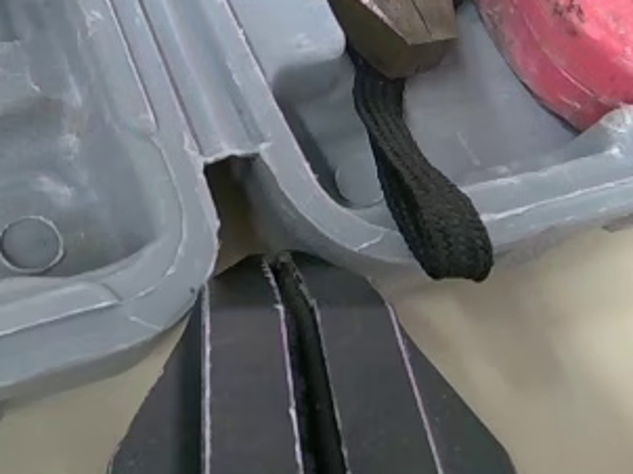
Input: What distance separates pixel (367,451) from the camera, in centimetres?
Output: About 6.2 centimetres.
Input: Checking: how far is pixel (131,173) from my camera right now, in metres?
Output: Estimated at 0.095 metres.
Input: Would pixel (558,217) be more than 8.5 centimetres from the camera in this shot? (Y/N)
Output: Y
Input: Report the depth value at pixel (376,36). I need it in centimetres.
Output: It's roughly 12.0 centimetres from the lens.
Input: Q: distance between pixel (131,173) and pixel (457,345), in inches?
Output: approx 2.1 inches
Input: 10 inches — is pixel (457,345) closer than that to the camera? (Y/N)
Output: Y
